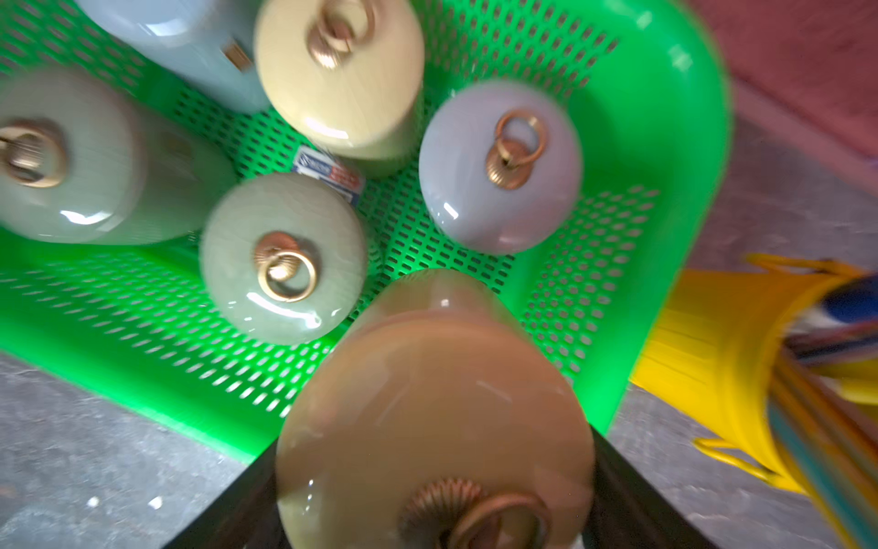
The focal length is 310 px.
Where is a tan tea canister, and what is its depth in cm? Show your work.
Pixel: (339, 52)
Endpoints: (265, 88), (421, 88)
Apparent span = 421 - 265 = 156 px
Real span ~ 7.5 cm
Depth = focal length * real span / apparent span = 310 * 7.5 / 156 = 14.9 cm
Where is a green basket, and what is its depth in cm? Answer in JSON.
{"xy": [108, 315], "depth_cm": 16.3}
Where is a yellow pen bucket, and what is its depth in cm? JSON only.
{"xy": [709, 355], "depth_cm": 15.7}
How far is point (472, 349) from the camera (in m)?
0.069
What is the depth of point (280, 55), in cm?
14.3
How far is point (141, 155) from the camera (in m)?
0.151
